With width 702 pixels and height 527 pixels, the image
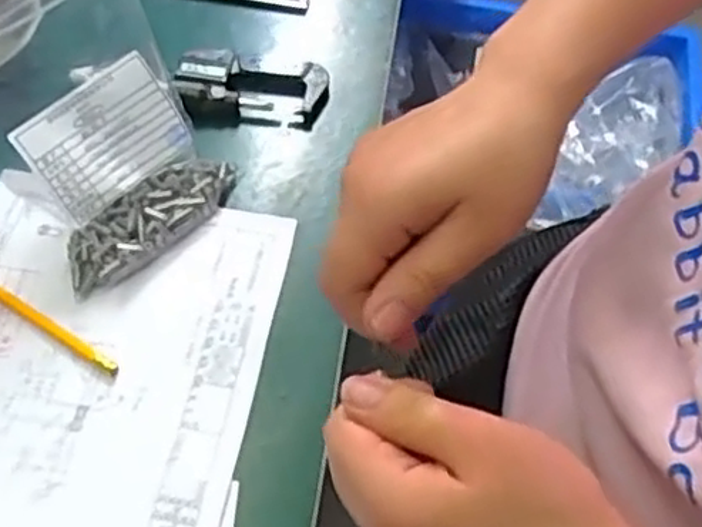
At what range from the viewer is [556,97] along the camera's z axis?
33.1cm

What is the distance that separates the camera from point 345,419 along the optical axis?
32.5 centimetres

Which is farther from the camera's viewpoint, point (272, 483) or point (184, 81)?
point (184, 81)

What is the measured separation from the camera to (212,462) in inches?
19.89

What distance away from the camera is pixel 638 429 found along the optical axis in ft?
1.101

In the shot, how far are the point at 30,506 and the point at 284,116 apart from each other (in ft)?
1.005

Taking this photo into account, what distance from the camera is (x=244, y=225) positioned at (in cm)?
58.6

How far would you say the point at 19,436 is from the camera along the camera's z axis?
50.7cm

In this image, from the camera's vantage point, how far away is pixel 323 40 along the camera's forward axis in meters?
0.675

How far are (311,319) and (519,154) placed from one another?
270 millimetres

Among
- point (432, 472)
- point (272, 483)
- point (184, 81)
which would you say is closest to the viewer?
point (432, 472)

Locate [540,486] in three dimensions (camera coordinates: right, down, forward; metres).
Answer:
(0.058, 0.069, 0.296)

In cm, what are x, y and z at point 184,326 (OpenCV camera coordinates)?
(-10.3, 3.8, 54.8)

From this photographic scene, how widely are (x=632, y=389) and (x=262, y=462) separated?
23.9 cm

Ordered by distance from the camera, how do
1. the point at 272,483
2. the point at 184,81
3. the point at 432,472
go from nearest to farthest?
the point at 432,472 → the point at 272,483 → the point at 184,81

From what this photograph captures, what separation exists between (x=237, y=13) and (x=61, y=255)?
0.803 feet

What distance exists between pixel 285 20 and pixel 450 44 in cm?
47.8

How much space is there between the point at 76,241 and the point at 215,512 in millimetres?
188

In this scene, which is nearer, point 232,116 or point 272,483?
point 272,483

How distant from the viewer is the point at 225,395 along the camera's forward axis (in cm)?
53.0

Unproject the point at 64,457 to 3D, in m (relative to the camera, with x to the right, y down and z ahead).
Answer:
(-0.161, 0.108, 0.503)

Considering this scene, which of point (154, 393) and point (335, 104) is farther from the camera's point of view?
point (335, 104)

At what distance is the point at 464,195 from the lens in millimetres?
322
